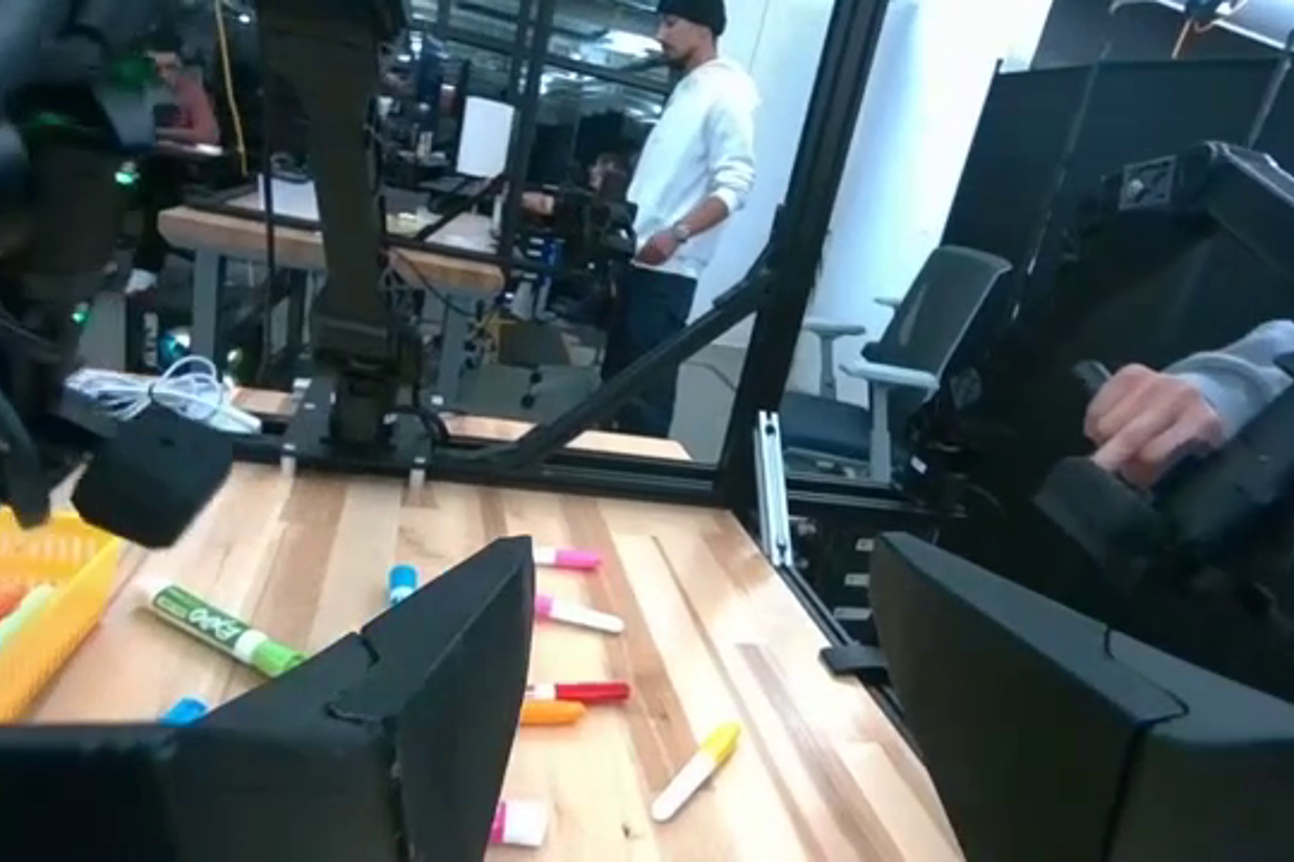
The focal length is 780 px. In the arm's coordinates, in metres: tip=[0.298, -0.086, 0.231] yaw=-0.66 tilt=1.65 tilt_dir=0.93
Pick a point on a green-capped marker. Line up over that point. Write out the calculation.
Green-capped marker: at (168, 599)
Going straight down, the gripper lands: below the image
Error right in the image ≈ -0.253 m
Error up in the image ≈ 0.300 m
Image right, in the arm's axes = (cos(yaw), sin(yaw)) = (cos(-0.66), sin(-0.66)) = (0.790, -0.613)
Image up, in the arm's axes = (-sin(yaw), cos(yaw)) = (0.613, 0.790)
Move = error right × image right + error up × image up = -0.253 × (0.790, -0.613) + 0.300 × (0.613, 0.790) = (-0.016, 0.392) m
New position = tip + move = (0.298, -0.086) + (-0.016, 0.392) = (0.282, 0.306) m
Distance to move = √((-0.016)² + 0.392²) = 0.392 m
Already lined up (within 0.02 m)? 0.392 ≥ 0.02, so no
